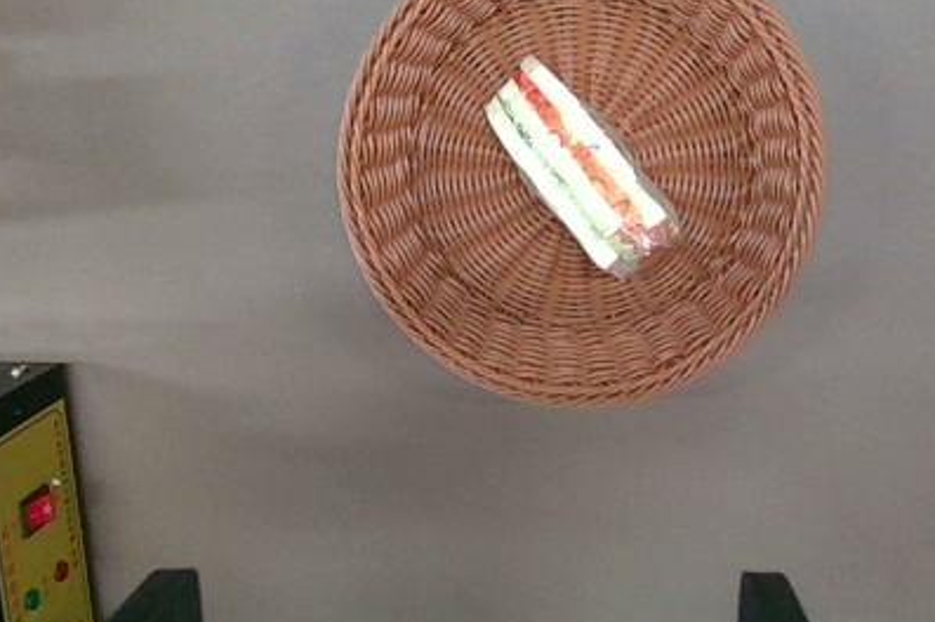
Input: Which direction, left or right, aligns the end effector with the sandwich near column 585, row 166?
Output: right
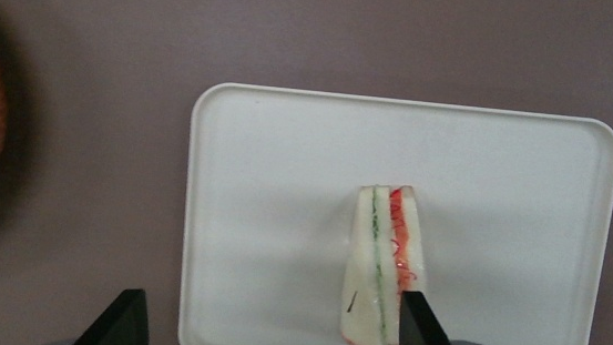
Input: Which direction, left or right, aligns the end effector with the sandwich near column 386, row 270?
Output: right
